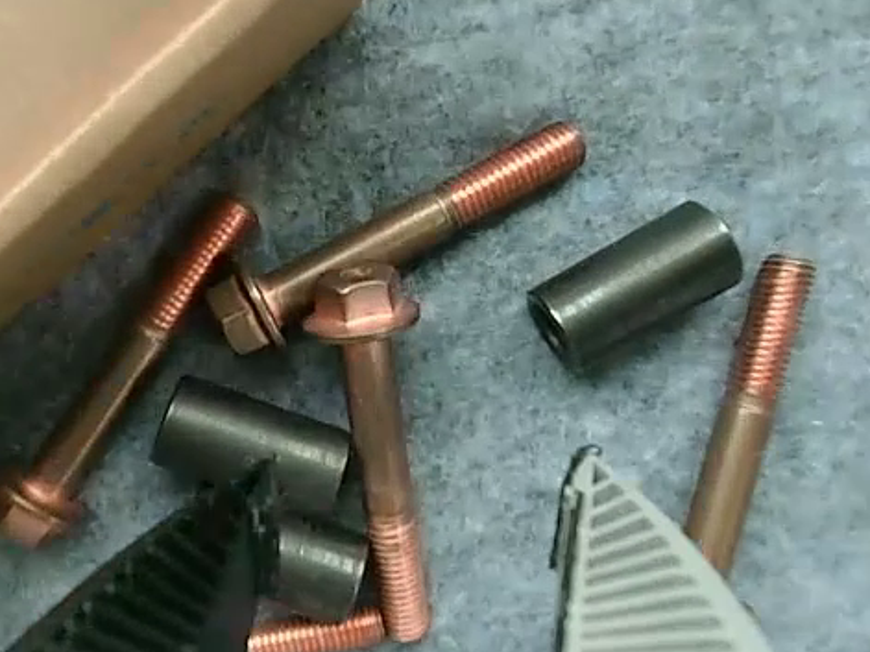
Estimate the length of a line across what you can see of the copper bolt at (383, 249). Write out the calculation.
True size: about 7.7 cm
Edges: (223, 325), (584, 156)
Apparent size = sqrt((584 - 223)^2 + (325 - 156)^2) = 399 px
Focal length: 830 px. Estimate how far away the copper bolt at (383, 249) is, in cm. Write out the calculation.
Depth = focal length * true size / apparent size = 830 * 7.7 / 399 = 16.0 cm
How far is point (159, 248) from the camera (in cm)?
16.5
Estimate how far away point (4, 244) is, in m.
0.112
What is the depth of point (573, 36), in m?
0.162
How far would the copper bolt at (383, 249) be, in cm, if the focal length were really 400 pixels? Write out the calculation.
Depth = focal length * true size / apparent size = 400 * 7.7 / 399 = 7.7 cm
